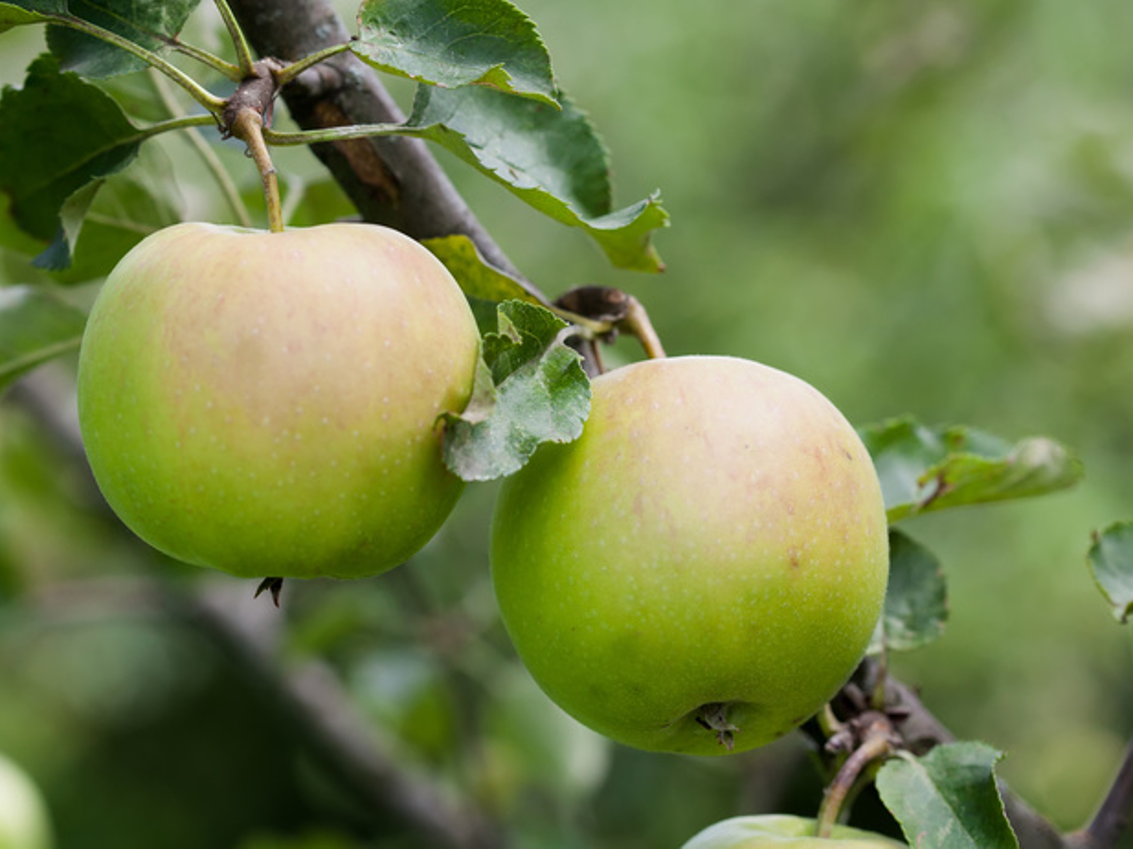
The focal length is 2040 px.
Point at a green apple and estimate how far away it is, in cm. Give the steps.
Position in the image: (276, 396)
Edge pixels: (78, 388), (463, 407)
Size in the image = sqrt((463 - 78)^2 + (407 - 388)^2) = 385 px
True size: about 6.9 cm
Distance = focal length * true size / size in the image = 2040 * 6.9 / 385 = 36.6 cm
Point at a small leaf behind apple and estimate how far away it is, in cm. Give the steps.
Position in the image: (961, 467)
Edge pixels: (873, 464), (1082, 471)
Size in the image = sqrt((1082 - 873)^2 + (471 - 464)^2) = 209 px
True size: about 4.6 cm
Distance = focal length * true size / size in the image = 2040 * 4.6 / 209 = 44.9 cm
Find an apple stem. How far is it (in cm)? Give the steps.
Position in the image: (263, 162)
Edge pixels: (243, 109), (281, 228)
Size in the image = sqrt((281 - 243)^2 + (228 - 109)^2) = 125 px
True size: about 2.3 cm
Distance = focal length * true size / size in the image = 2040 * 2.3 / 125 = 37.5 cm
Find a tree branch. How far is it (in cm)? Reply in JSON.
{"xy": [340, 87], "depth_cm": 41.2}
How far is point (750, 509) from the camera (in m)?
0.369
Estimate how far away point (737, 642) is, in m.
0.367
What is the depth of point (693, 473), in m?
0.372
